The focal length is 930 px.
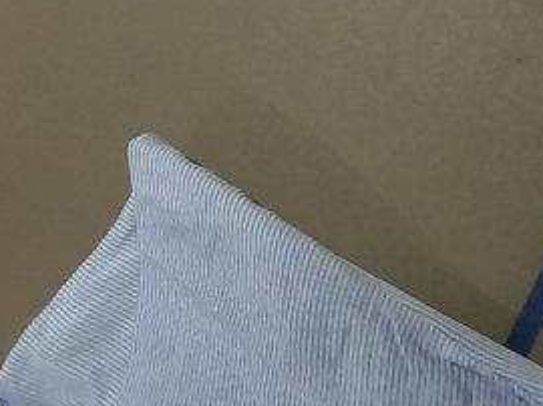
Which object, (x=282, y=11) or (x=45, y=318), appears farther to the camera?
(x=45, y=318)

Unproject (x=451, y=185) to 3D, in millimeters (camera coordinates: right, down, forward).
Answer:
(74, -7, 376)

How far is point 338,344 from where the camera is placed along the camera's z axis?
1.230 feet

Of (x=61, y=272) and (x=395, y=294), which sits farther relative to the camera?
(x=61, y=272)

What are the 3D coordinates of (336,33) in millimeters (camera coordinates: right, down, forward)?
(30, -77, 418)

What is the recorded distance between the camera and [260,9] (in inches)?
17.50

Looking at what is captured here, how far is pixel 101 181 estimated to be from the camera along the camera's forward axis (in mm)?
488

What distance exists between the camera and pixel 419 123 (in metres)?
0.388

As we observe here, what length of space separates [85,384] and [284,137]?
0.158 meters

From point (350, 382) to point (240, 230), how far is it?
8.0cm

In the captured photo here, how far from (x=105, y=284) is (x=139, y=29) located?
13.3 centimetres

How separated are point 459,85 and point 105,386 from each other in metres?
0.224

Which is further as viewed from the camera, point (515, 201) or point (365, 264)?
point (365, 264)

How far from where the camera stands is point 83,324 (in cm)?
47.4

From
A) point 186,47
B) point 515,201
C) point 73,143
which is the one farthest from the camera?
point 73,143

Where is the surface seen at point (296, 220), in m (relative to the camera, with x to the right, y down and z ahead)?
(0.011, 0.008, 0.418)

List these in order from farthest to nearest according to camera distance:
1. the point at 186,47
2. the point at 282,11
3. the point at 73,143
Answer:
the point at 73,143
the point at 186,47
the point at 282,11

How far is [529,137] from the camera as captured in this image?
0.360m

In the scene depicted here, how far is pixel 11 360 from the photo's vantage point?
0.493 metres

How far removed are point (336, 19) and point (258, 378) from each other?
0.164m

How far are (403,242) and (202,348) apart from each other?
10.9cm

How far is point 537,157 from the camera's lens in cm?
35.6

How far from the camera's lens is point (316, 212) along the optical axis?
41.2 cm
